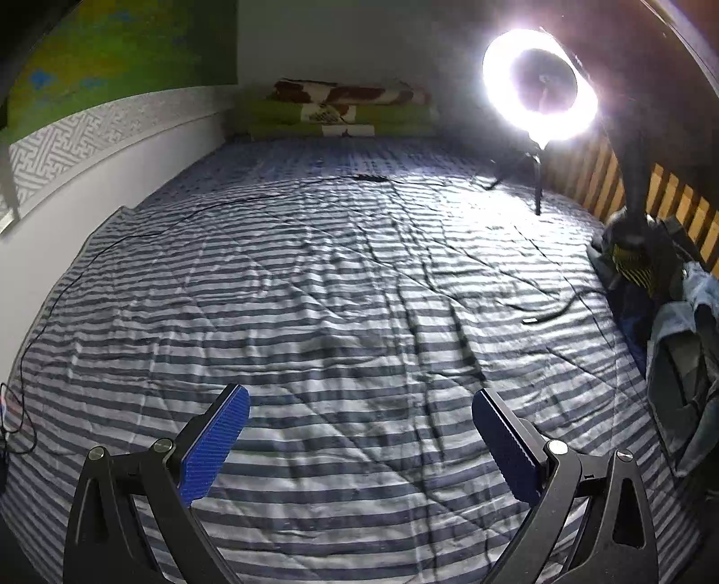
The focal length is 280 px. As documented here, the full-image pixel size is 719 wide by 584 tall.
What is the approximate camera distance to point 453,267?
1.319 feet

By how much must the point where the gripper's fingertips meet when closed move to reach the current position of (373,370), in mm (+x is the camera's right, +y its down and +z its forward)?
(14, 34, 146)

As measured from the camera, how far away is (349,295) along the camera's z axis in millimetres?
358

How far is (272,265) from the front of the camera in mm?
409

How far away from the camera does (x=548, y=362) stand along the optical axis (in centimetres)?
27.4

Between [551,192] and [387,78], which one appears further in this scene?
[387,78]

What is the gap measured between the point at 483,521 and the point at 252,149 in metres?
1.46

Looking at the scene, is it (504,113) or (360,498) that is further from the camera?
(504,113)

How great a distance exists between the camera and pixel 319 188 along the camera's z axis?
0.64 meters

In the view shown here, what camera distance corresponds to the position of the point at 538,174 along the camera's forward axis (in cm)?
58.1

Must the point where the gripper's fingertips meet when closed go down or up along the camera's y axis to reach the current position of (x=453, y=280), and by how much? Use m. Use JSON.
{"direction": "up", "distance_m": 0.069}

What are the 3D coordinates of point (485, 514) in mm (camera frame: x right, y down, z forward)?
(106, 178, 164)

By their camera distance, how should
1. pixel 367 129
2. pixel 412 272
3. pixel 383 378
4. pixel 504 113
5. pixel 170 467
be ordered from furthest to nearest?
pixel 367 129
pixel 504 113
pixel 412 272
pixel 383 378
pixel 170 467

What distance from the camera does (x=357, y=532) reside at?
163mm

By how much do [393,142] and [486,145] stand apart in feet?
1.42

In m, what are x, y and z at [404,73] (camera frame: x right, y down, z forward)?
(0.293, -1.497, 1.303)

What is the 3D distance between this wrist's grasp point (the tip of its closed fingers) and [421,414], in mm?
143

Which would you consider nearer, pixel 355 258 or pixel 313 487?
pixel 313 487

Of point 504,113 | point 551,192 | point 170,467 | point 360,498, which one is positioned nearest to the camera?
point 170,467

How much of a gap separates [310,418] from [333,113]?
4.702 feet

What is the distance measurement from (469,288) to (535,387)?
0.17 m

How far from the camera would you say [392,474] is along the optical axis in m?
0.20

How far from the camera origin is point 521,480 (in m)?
0.06

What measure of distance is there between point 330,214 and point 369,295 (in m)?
0.25

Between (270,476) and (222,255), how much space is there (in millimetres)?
368

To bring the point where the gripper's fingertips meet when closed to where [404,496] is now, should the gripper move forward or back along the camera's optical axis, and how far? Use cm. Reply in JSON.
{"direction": "forward", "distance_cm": 5.5}

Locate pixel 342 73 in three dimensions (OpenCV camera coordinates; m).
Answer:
(-0.111, -1.486, 1.315)
